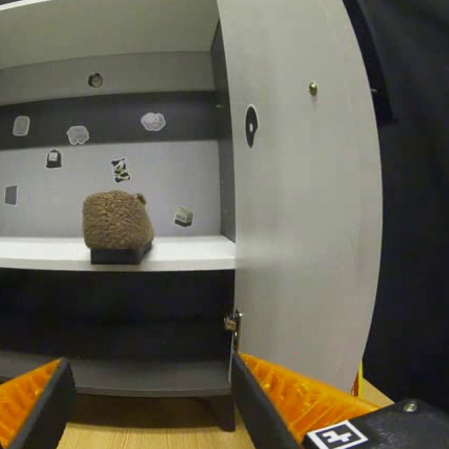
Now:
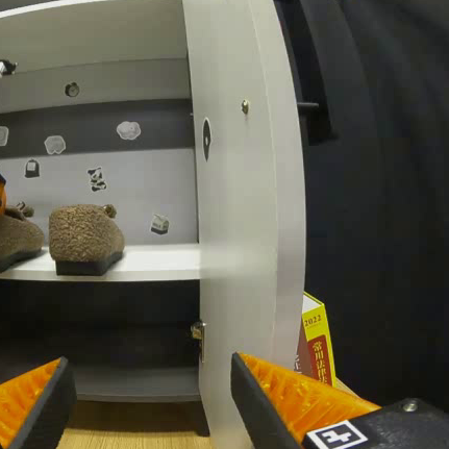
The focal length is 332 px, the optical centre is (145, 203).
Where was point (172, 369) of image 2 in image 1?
[201, 362]
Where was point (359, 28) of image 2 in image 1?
[376, 26]
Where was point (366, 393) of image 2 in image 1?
[386, 389]
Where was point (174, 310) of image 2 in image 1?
[207, 302]
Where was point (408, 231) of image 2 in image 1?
[424, 228]
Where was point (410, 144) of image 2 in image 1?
[427, 141]
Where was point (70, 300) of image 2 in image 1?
[91, 293]
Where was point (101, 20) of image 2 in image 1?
[130, 10]
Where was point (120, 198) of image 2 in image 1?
[145, 189]
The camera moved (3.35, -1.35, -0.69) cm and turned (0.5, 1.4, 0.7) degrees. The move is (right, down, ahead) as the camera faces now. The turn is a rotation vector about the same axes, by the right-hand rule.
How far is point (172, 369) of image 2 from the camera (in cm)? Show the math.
In image 1: (201, 362)
Lens distortion: too large to triangulate
Depth ≈ 45.3 cm
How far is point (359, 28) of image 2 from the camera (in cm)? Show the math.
In image 1: (376, 26)
Lens distortion: too large to triangulate
Depth ≈ 81.4 cm
